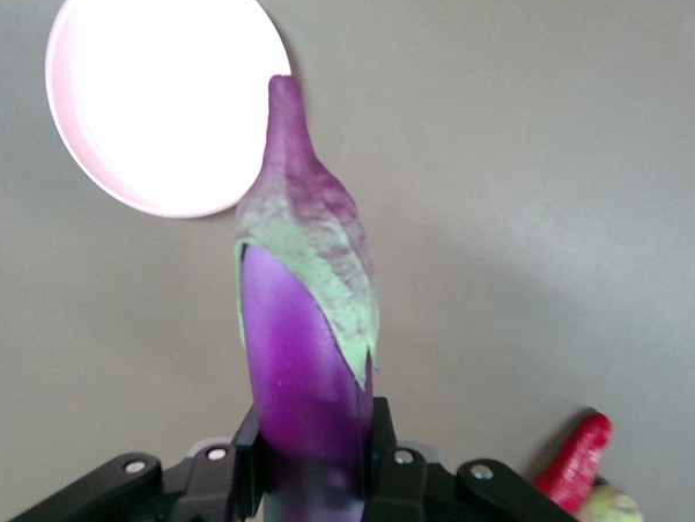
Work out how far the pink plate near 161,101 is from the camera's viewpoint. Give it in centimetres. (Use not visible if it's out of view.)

38.2 cm.

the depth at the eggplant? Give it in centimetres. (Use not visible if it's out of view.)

10.3 cm.

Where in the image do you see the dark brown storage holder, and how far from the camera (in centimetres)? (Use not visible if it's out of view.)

not visible

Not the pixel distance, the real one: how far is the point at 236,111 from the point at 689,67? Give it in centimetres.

38.8 cm.

